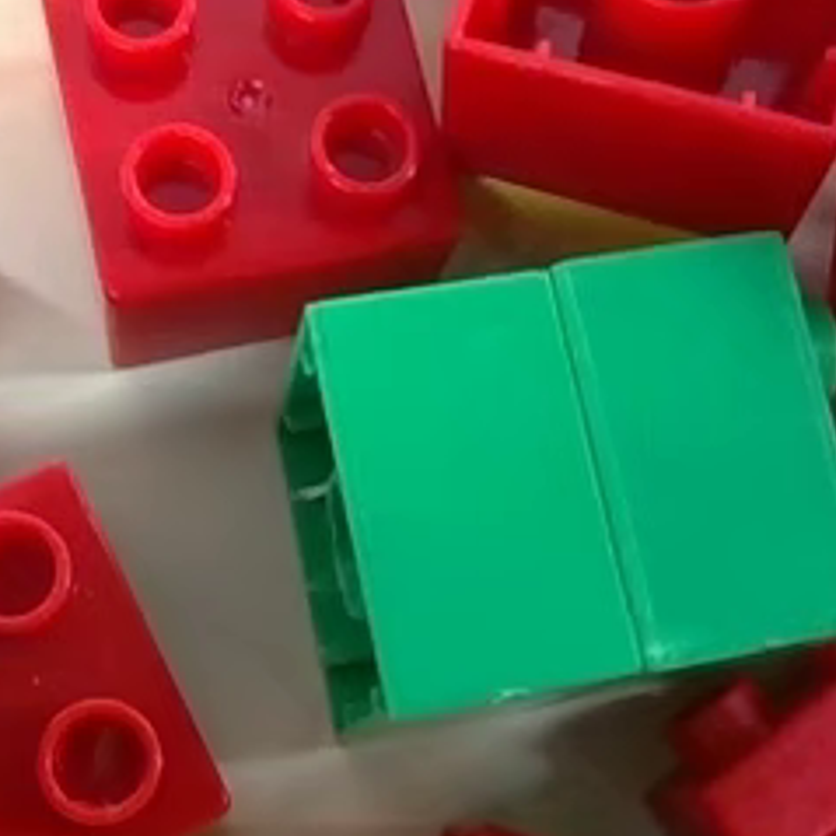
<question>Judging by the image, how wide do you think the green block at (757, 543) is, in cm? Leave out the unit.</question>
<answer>1.9</answer>
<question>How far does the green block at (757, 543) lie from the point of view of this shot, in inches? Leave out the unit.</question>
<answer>4.0</answer>
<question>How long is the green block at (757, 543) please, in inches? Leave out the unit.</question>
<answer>1.3</answer>
